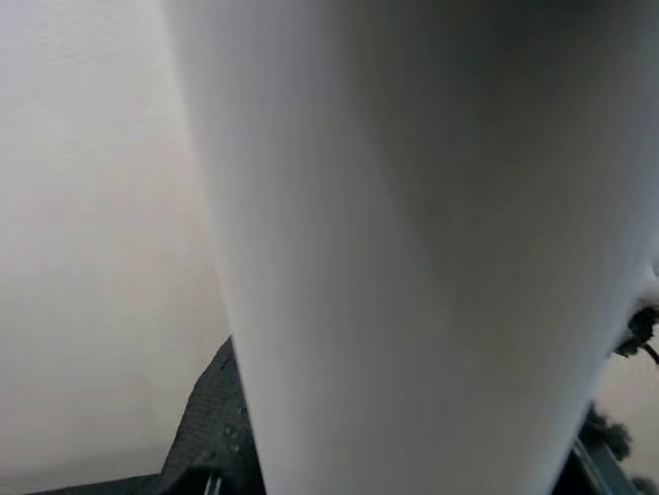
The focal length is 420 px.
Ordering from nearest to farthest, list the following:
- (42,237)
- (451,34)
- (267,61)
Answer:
(451,34)
(267,61)
(42,237)

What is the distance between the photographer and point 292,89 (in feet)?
0.20

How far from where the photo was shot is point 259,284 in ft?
0.20

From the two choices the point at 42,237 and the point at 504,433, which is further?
the point at 42,237

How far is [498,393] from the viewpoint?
0.07m

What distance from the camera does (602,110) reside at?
0.261 ft

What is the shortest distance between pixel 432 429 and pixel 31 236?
0.32 metres

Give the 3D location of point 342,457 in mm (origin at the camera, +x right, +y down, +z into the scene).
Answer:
(2, 35, 71)

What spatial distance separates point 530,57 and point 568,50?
0.01 meters

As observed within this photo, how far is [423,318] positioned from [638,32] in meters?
0.07

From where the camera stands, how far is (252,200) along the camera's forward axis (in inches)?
3.12

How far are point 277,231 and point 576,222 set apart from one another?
0.04m

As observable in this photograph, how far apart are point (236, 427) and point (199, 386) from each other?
0.063 feet

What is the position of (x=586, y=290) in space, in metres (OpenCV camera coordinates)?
(0.039, 0.006, 0.063)

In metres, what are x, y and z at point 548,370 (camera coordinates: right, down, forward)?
(0.034, 0.019, 0.065)

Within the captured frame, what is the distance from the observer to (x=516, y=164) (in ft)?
0.17

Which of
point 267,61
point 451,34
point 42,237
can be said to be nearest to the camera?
point 451,34

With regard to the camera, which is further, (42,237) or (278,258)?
(42,237)

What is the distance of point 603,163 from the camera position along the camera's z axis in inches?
3.57

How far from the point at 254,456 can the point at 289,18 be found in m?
0.07

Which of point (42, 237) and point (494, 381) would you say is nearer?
point (494, 381)

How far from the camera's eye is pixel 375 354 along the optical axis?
62 millimetres

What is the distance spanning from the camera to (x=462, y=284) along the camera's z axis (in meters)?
0.06
